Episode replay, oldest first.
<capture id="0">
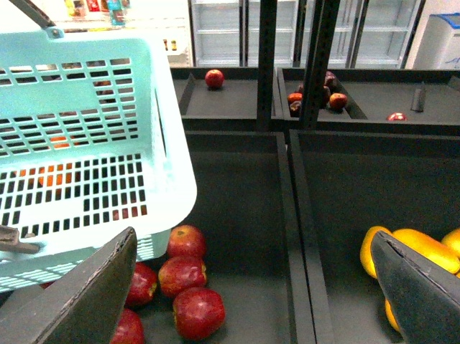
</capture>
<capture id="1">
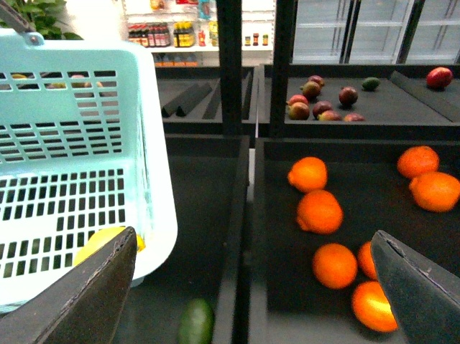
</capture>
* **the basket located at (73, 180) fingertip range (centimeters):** 42.4
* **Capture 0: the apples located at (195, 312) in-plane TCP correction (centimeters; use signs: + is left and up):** 6.2, -32.7
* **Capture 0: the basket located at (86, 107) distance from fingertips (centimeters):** 39.1
